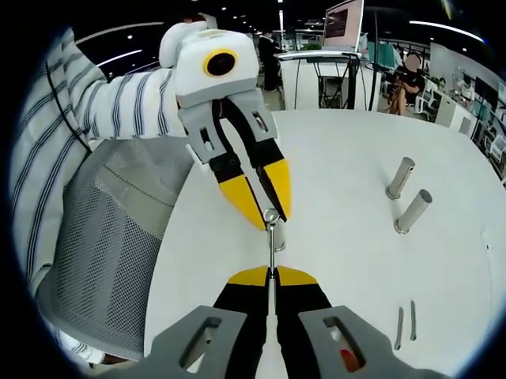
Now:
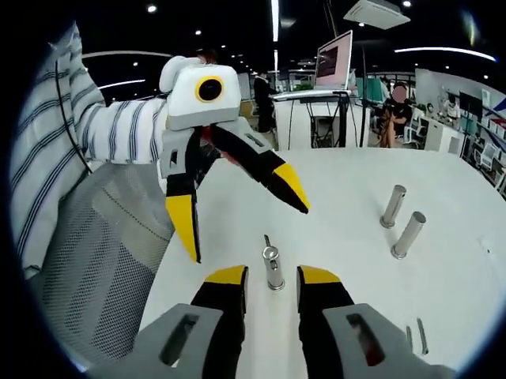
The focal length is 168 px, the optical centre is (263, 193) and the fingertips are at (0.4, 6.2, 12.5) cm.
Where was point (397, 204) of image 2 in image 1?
[404, 177]
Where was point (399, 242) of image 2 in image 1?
[403, 217]
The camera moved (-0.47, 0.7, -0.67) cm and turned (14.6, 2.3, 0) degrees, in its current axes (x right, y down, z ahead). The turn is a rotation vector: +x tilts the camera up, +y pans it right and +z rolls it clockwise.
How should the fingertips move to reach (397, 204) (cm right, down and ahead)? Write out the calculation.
In image 1: (404, 177)
Lens distortion: too large to triangulate
Depth ≈ 17.6 cm
Right of the camera ≈ 18.2 cm
Down from the camera ≈ 1.5 cm
Offset = (right, down, depth) − fingertips = (18.2, 1.5, 17.6) − (0.4, 6.2, 12.5) = (17.8, -4.7, 5.1) cm
Between the fingers? no
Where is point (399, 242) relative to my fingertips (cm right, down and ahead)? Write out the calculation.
In image 1: (403, 217)
Lens distortion: too large to triangulate
Depth ≈ 15.0 cm
Right of the camera ≈ 16.7 cm
Down from the camera ≈ 6.0 cm
Offset = (right, down, depth) − fingertips = (16.7, 6.0, 15.0) − (0.4, 6.2, 12.5) = (16.3, -0.2, 2.5) cm
Between the fingers? no
